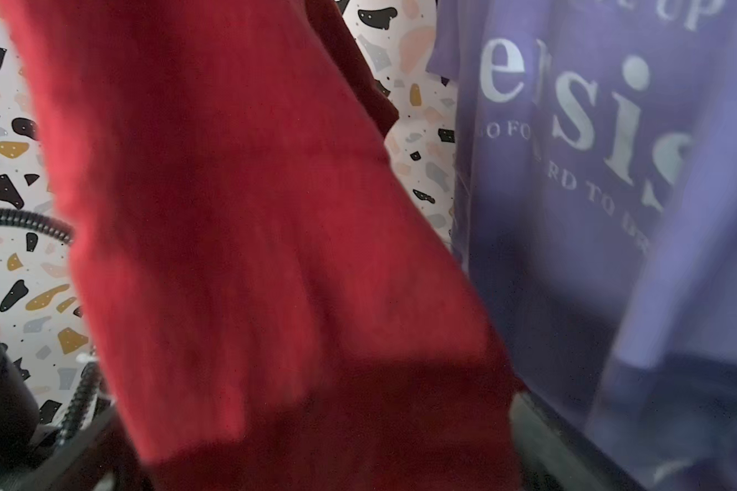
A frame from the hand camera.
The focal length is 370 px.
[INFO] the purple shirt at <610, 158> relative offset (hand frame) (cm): right by 11.5, up by 3.4, forward by 8.4
